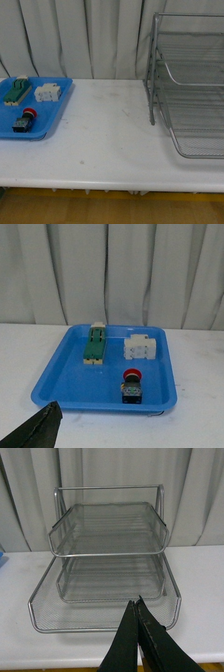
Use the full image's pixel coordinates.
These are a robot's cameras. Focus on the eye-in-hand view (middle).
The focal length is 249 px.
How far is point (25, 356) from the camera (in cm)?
60.4
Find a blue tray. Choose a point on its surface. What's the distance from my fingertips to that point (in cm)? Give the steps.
Where the fingertips would meet: at (156, 405), depth ≈ 10.2 cm
Blue tray: at (60, 380), depth ≈ 52.6 cm
Forward = object depth - fingertip depth = 52.6 - 10.2 = 42.4 cm
Right of the fingertips ≈ -16.6 cm
Down from the fingertips ≈ 3.7 cm
Total distance = sqrt(forward^2 + right^2 + down^2) = sqrt(42.4^2 + (-16.6)^2 + 3.7^2) = 45.7 cm
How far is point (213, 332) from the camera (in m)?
0.75
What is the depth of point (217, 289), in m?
0.68
